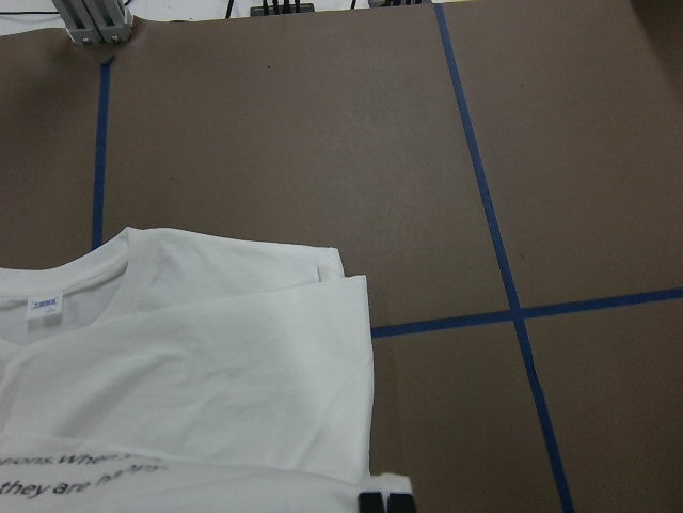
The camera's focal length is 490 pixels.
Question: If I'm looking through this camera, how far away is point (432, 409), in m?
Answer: Its depth is about 0.44m.

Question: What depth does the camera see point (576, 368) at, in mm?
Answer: Somewhere near 453mm.

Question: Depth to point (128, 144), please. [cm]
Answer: It's roughly 53cm from the lens.

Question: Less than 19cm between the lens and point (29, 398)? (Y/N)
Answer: N

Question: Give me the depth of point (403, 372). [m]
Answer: It's roughly 0.45m from the lens.

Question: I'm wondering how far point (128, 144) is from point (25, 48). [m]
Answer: Close to 0.19m.

